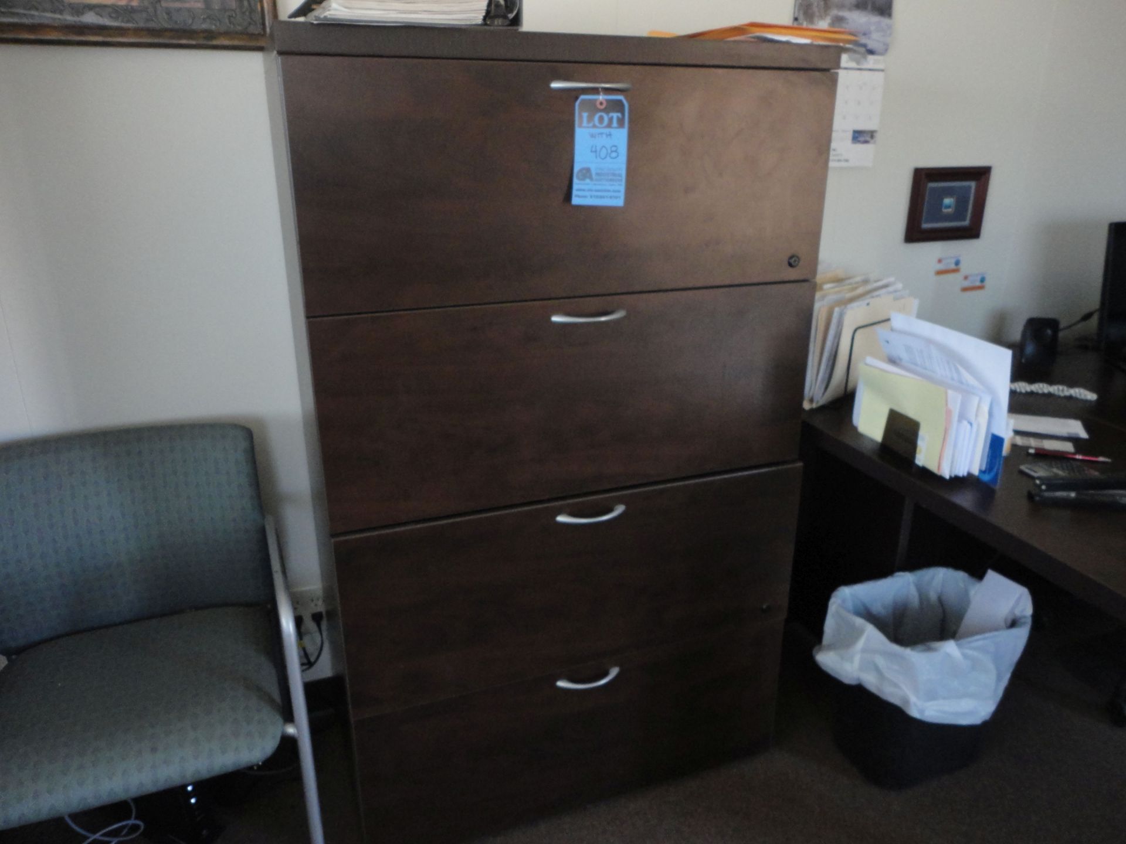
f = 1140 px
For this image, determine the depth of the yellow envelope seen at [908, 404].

Approx. 191 centimetres

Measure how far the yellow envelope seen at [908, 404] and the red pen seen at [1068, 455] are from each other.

Approx. 29 centimetres

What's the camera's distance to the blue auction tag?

Approx. 164 centimetres

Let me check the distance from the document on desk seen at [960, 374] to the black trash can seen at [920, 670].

Approx. 53 centimetres

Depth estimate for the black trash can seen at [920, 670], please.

Approx. 197 centimetres

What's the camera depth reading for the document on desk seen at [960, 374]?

Approx. 183 centimetres

